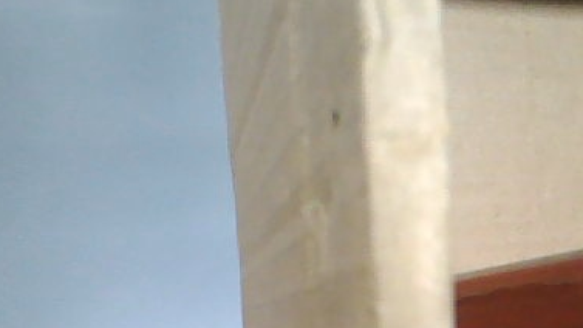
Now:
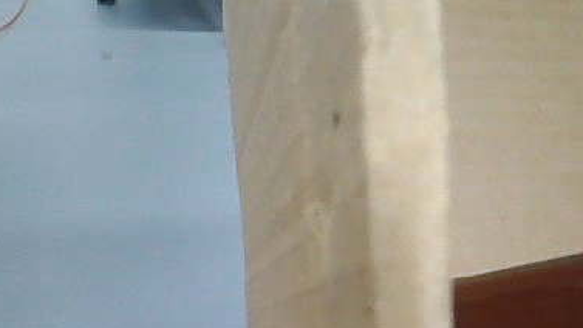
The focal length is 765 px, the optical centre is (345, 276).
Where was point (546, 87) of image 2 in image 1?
[542, 83]
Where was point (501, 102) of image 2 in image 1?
[497, 98]
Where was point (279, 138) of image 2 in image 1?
[276, 136]
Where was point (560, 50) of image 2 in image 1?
[556, 46]
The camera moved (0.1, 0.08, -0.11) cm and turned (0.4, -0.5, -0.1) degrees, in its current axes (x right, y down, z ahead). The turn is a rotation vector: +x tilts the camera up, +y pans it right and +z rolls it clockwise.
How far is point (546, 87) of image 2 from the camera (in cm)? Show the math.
Match in image 1: (542, 83)
Lens distortion: small
Corrected for the turn = (542, 83) rotated by (-0.4, 0.5, 0.1) degrees = (549, 89)
Shift in x = 549 - 546 = 3 px, too small to triangulate
Depth ≈ 31.1 cm
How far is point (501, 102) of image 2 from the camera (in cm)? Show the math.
Match in image 1: (497, 98)
Lens distortion: small
Corrected for the turn = (497, 98) rotated by (-0.4, 0.5, 0.1) degrees = (504, 104)
Shift in x = 504 - 501 = 3 px, too small to triangulate
Depth ≈ 30.6 cm
